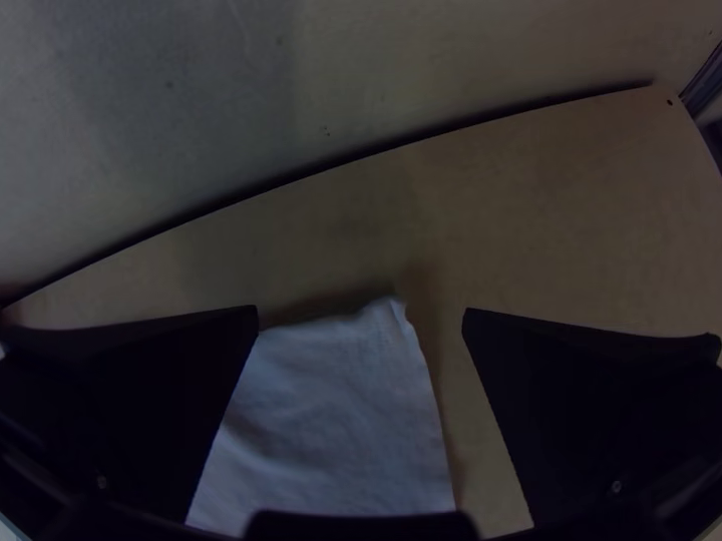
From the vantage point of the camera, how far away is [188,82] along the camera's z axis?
12.0cm

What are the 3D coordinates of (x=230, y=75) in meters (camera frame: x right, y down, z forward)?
(-0.058, -0.084, 0.126)

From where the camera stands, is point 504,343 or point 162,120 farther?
point 162,120

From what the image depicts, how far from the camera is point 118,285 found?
20.3cm

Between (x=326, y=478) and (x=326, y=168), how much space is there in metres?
0.19

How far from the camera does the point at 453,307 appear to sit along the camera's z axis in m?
0.17

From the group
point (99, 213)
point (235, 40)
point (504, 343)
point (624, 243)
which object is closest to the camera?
point (504, 343)

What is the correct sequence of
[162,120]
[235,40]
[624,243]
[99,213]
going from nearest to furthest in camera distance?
[235,40] < [162,120] < [624,243] < [99,213]

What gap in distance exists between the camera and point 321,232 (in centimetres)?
19.0

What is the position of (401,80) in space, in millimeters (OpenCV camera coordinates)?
(21, -98, 159)

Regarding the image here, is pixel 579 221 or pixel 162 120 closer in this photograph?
pixel 162 120

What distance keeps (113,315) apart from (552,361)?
255 mm

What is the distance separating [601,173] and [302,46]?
0.623ft

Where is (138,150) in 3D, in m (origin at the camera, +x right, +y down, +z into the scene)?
(-0.120, -0.061, 0.149)

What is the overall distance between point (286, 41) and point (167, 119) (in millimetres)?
70

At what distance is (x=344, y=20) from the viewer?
11.4 centimetres

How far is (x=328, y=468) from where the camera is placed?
16.7cm

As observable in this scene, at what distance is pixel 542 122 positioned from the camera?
0.607ft

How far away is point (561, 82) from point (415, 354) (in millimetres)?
203

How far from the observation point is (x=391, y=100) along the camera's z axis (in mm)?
173

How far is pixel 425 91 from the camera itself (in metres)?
0.17

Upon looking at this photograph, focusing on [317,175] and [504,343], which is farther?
[317,175]

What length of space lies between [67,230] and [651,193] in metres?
0.42
